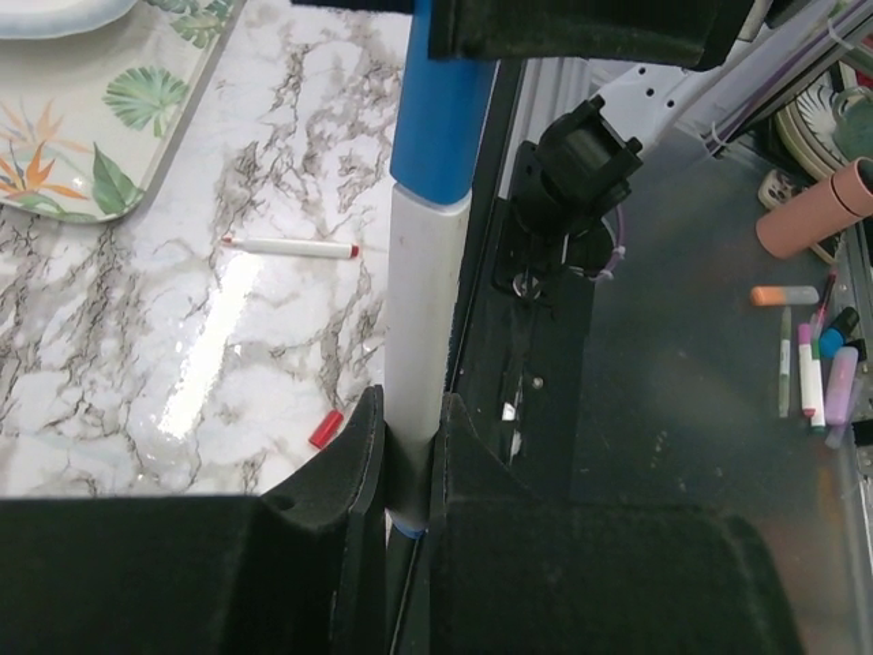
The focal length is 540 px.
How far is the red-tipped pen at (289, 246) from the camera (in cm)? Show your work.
Real size ≈ 11.4 cm
Edges: (222, 242), (360, 252)
Size in the image = √((360 − 222)² + (252 − 242)²) = 138 px
Distance from the camera = focal length × real size / size in the image = 540 × 11.4 / 138 = 44.6 cm
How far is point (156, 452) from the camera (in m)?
0.366
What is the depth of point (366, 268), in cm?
47.9
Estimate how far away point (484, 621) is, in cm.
3.0
